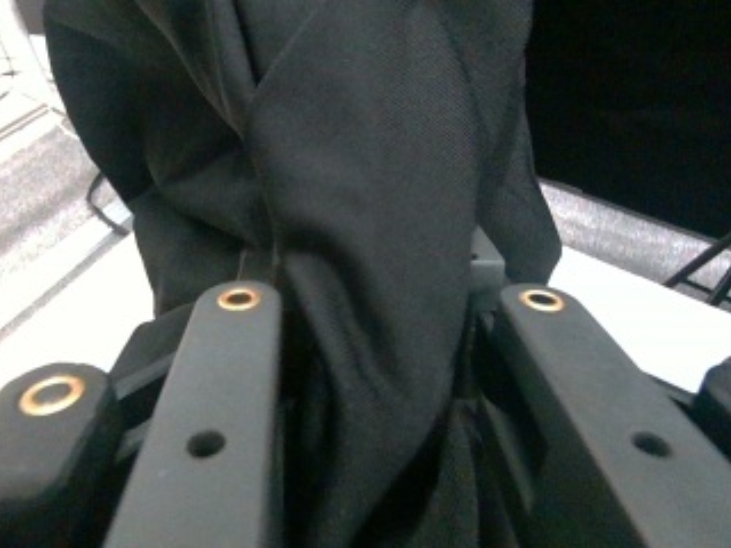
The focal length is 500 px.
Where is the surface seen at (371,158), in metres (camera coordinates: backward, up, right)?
(-0.092, 0.021, 0.001)

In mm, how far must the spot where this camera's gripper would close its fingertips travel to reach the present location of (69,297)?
466

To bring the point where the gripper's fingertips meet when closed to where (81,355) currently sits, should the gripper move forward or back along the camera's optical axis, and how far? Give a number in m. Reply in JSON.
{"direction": "forward", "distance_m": 0.325}

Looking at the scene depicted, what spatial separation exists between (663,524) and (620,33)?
3.722ft

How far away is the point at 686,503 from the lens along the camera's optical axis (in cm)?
4.9

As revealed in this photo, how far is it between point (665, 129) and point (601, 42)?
0.719 feet

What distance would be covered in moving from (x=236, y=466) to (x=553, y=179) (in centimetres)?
130.3

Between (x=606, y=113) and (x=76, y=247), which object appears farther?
(x=76, y=247)

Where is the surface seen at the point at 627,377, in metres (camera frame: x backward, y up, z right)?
(-0.067, -0.014, 0.034)

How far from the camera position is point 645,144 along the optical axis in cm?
107.9

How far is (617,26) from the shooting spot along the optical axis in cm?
96.4

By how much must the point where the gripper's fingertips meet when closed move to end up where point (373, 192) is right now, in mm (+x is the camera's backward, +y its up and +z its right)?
(17, 10, 4)

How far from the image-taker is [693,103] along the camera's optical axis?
98.4 centimetres

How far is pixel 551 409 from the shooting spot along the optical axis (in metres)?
0.06

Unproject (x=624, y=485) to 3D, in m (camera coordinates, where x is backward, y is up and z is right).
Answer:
(-0.051, -0.021, 0.026)

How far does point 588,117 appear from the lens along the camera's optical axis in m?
1.10

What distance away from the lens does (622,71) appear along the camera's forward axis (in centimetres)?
101.3

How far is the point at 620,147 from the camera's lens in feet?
3.64

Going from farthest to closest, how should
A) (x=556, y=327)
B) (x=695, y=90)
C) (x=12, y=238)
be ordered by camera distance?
(x=12, y=238), (x=695, y=90), (x=556, y=327)

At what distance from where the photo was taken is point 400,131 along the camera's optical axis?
0.304 feet

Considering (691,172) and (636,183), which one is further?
(636,183)

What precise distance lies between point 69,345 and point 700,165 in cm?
115.7

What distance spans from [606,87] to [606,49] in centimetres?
7.8

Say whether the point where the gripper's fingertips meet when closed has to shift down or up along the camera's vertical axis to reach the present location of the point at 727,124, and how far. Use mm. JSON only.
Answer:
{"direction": "up", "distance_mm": 277}

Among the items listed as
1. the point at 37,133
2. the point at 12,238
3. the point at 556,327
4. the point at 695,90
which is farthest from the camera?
the point at 37,133

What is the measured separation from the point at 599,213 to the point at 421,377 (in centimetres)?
160.0
